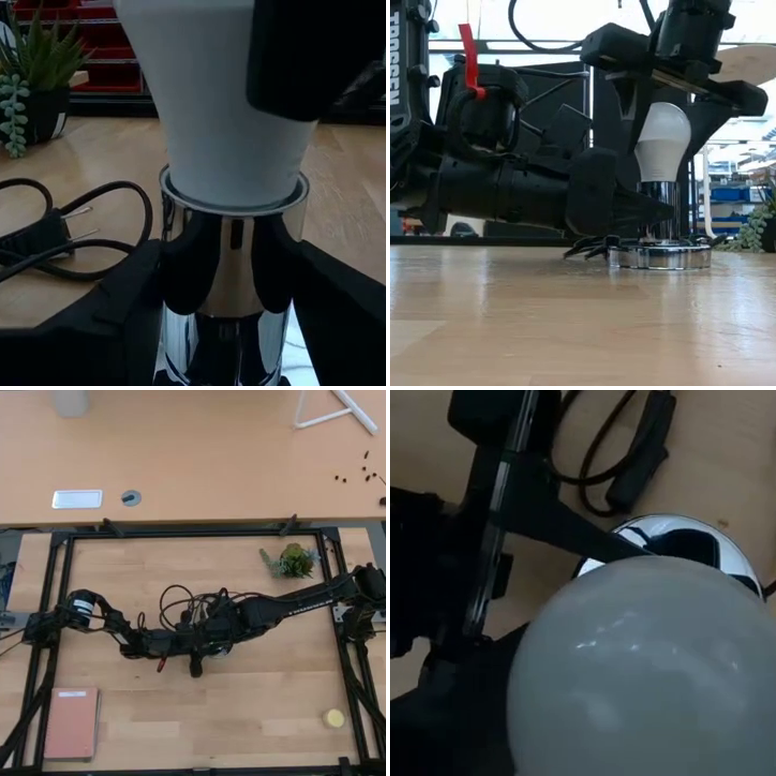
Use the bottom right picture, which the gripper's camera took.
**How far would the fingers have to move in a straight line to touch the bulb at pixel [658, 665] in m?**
The distance from the fingertips to the bulb at pixel [658, 665] is 0.046 m.

